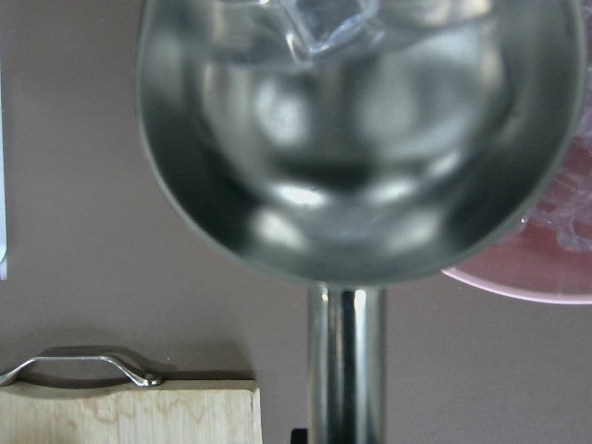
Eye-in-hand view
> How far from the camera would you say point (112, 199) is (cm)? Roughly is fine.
Around 28 centimeters.
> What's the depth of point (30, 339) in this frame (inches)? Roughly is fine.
Roughly 11 inches.
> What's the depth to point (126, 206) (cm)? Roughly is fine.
The camera is 27 centimeters from point (126, 206).
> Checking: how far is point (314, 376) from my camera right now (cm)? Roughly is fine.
That's 11 centimeters.
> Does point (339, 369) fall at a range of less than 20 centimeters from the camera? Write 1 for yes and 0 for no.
1
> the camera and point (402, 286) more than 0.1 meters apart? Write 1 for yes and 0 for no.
1
